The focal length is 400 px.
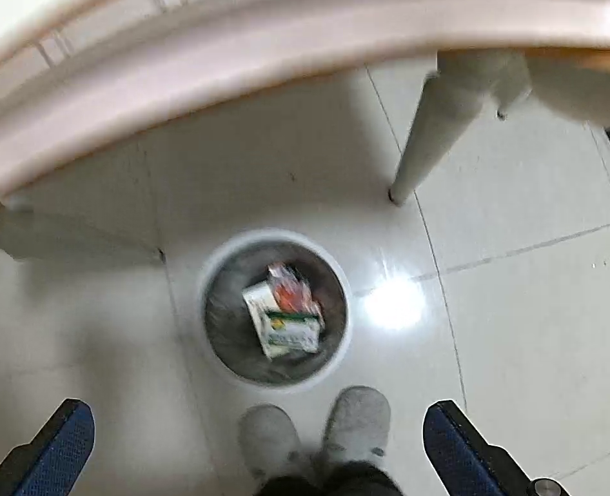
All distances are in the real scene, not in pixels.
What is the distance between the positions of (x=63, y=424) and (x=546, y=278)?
3.253 ft

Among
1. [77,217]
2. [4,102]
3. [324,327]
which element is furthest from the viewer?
[77,217]

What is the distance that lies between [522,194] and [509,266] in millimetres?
182

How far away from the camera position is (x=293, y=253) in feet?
2.19

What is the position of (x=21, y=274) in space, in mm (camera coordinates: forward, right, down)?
(909, -794, 56)

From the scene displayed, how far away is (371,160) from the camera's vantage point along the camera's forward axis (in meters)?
0.89

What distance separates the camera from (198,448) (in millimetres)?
821

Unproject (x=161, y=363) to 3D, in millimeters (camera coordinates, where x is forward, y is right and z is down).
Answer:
(853, -333, 267)

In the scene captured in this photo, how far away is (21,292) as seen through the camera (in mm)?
902

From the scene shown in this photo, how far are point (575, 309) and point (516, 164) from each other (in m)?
0.38

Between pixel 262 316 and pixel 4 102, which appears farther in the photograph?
pixel 262 316

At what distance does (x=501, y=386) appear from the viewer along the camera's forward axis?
0.81 metres

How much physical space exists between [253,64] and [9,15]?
18.2cm

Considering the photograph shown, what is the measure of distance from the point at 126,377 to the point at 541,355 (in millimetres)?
1009

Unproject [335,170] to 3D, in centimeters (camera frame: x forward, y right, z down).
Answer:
(89.0, 7.1, -17.6)

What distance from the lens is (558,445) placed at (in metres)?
0.77

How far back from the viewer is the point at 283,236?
0.61m

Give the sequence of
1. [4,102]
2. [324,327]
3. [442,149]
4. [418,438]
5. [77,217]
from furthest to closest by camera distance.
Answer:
1. [77,217]
2. [418,438]
3. [324,327]
4. [442,149]
5. [4,102]

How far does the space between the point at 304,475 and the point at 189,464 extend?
0.964ft

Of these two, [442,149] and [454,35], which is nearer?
[454,35]

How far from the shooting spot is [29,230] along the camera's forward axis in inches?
17.06

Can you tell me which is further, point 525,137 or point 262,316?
point 525,137

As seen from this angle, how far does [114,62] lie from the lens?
0.537ft
